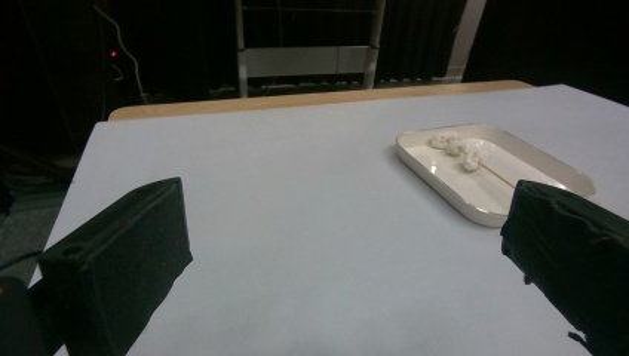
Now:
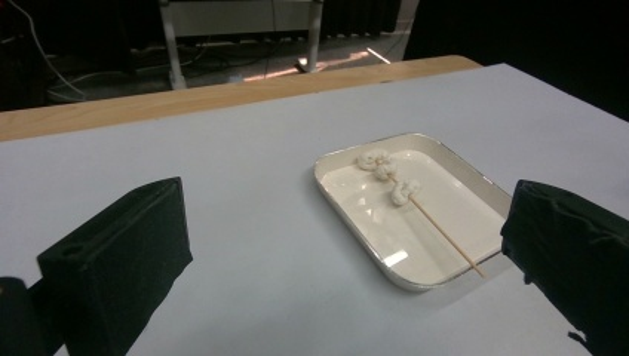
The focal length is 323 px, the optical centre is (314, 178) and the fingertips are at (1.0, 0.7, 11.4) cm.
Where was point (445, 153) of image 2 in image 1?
[510, 139]
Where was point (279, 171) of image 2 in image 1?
[364, 146]
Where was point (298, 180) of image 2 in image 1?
[380, 153]
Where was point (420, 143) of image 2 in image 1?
[486, 131]
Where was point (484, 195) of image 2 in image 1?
[551, 170]
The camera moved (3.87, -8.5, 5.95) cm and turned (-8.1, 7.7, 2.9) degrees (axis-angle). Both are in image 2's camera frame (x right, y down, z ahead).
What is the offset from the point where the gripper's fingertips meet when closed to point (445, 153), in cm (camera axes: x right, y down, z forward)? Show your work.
In image 1: (510, 139)
Lens distortion: small
Corrected for the turn = (510, 139) rotated by (8.1, -7.7, -2.9) degrees = (456, 87)
Shift in y = 87 - 153 = -66 px
Pixels from centre = 87 - 178 = -91 px
Depth = (focal length * move down - pixels from centre * move ahead) / shift = (323 * (-8.5) - (-91) * 5.95) / (-66) = (-2745.5 - (-541.45)) / (-66) = -2204.05 / (-66) = 33.4 cm
Right of the camera = (x - centre x) * depth / focal length = (445 - 314) * 33.4 / 323 = 13.5 cm
Down from the camera = (y - centre y) * depth / focal length = (153 - 178) * 33.4 / 323 = -2.6 cm
From the fingertips = (right, down, depth) - fingertips = (13.5, -2.6, 33.4) - (1.0, 0.7, 11.4) = (12.5, -3.3, 22.0) cm
If I closed now, would that point be between the fingertips? no
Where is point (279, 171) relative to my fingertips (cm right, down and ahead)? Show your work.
In image 1: (364, 146)
Lens distortion: small
Corrected for the turn = (364, 146) rotated by (8.1, -7.7, -2.9) degrees = (318, 98)
Shift in y = 98 - 171 = -73 px
Pixels from centre = 98 - 178 = -80 px
Depth = (focal length * move down - pixels from centre * move ahead) / shift = (323 * (-8.5) - (-80) * 5.95) / (-73) = (-2745.5 - (-476)) / (-73) = -2269.5 / (-73) = 31.1 cm
Right of the camera = (x - centre x) * depth / focal length = (279 - 314) * 31.1 / 323 = -3.4 cm
Down from the camera = (y - centre y) * depth / focal length = (171 - 178) * 31.1 / 323 = -0.7 cm
From the fingertips = (right, down, depth) - fingertips = (-3.4, -0.7, 31.1) - (1.0, 0.7, 11.4) = (-4.4, -1.4, 19.7) cm
If I closed now, would that point be between the fingertips? no
